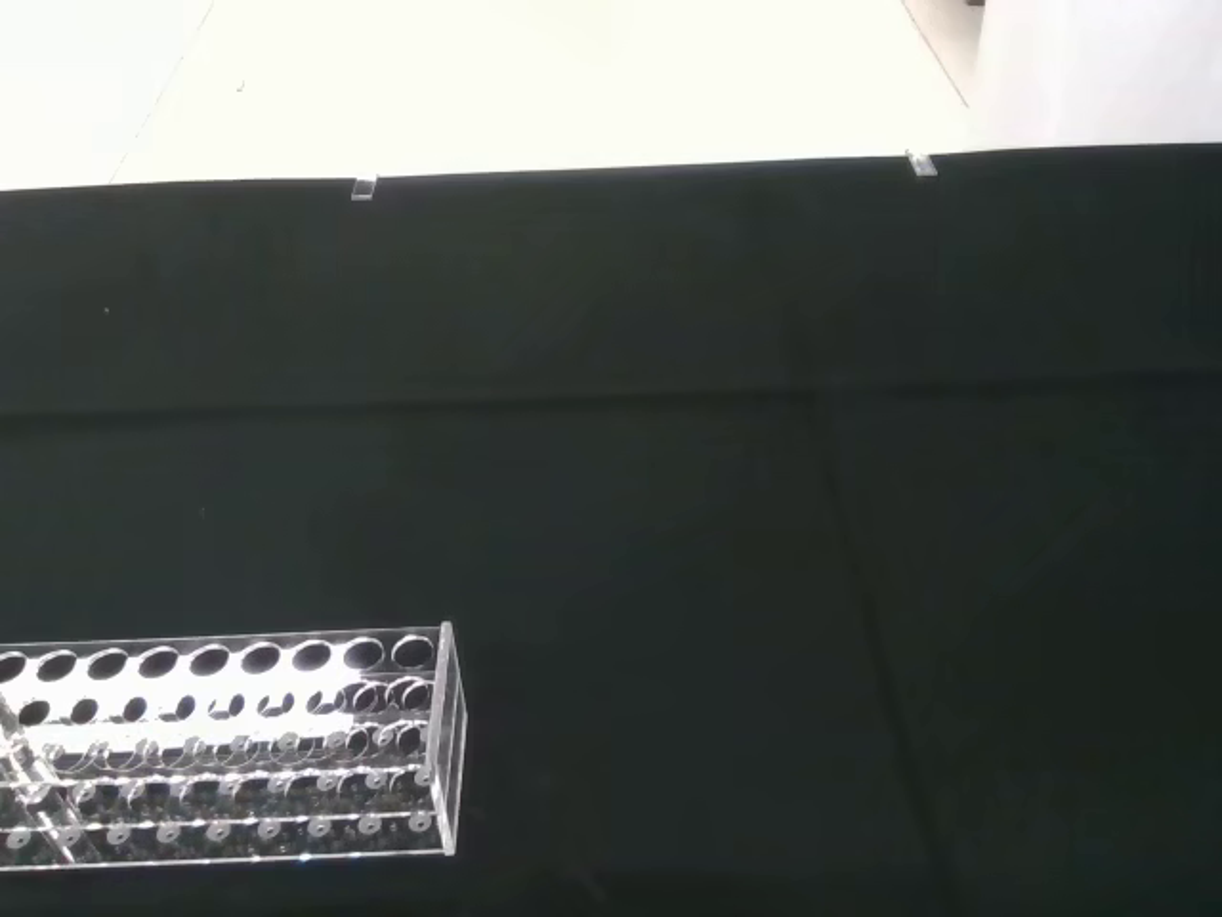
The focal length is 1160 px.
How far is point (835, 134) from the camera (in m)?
2.379
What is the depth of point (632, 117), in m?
2.446
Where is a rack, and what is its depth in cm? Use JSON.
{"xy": [247, 746], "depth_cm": 55.5}
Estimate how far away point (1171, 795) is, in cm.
57.1
